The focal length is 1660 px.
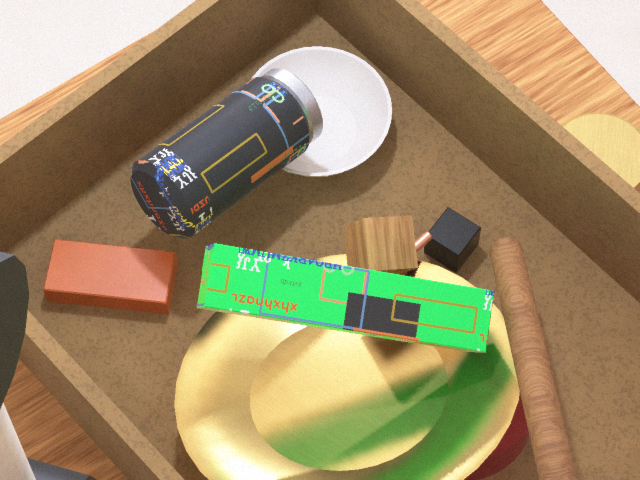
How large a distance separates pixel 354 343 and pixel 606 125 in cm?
28.6

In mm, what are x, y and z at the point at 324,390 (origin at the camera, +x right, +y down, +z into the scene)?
(3, 110, 1213)

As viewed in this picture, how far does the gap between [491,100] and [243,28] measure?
22.1cm

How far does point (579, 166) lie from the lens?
123.7 centimetres

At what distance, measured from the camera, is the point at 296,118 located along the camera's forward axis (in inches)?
50.25

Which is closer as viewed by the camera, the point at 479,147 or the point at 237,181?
the point at 237,181

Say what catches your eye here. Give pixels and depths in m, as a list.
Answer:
- cube (452,240): 1.298 m
- plate (341,400): 1.204 m

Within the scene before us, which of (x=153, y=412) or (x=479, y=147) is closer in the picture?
(x=153, y=412)

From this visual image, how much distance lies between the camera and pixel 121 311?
4.294 ft

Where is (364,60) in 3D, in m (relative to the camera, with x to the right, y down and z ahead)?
(0.038, -0.153, 1.412)

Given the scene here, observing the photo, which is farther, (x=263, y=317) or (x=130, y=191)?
(x=130, y=191)

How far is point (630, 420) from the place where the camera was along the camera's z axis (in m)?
1.262

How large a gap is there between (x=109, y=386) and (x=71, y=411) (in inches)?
1.60

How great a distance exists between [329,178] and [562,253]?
0.652 ft

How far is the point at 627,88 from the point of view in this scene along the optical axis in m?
2.453

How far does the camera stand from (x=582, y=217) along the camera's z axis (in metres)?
1.287

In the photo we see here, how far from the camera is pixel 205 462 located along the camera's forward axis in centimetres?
116.6

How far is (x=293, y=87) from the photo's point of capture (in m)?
1.285
